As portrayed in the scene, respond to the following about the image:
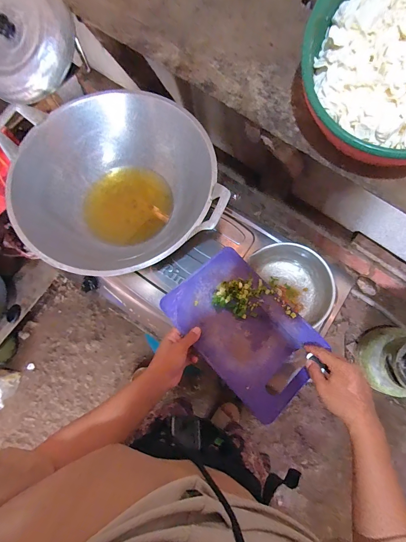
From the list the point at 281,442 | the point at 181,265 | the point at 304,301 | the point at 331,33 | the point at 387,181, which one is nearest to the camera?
the point at 331,33

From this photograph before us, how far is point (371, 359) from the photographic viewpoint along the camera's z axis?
1.014m

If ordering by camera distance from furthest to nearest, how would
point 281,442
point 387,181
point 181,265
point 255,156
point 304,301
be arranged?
point 255,156
point 281,442
point 181,265
point 304,301
point 387,181

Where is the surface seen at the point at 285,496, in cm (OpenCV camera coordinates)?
(32.6, 88.2, 104.4)

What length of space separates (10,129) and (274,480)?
864 millimetres

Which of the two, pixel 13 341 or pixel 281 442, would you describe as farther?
pixel 13 341

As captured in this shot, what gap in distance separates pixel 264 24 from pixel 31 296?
3.930 ft

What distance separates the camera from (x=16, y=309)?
3.895ft

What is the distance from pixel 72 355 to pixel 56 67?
3.461 feet

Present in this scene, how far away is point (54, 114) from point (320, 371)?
77.4 centimetres

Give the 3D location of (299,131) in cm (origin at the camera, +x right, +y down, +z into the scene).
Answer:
(19.1, -26.9, 55.6)

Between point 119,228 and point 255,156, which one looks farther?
point 255,156

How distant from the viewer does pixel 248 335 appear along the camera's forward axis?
51.5 cm

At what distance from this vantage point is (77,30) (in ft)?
4.910

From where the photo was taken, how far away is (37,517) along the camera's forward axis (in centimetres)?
19.6

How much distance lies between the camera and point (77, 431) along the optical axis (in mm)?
355

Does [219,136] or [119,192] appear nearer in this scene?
[119,192]

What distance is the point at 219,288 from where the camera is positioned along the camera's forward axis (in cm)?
54.3

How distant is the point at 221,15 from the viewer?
65.2 centimetres

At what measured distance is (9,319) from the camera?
1136 mm

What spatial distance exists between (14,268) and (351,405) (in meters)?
1.371

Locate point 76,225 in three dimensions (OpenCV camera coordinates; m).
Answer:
(-0.287, -0.103, 0.685)

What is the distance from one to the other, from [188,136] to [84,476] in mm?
591
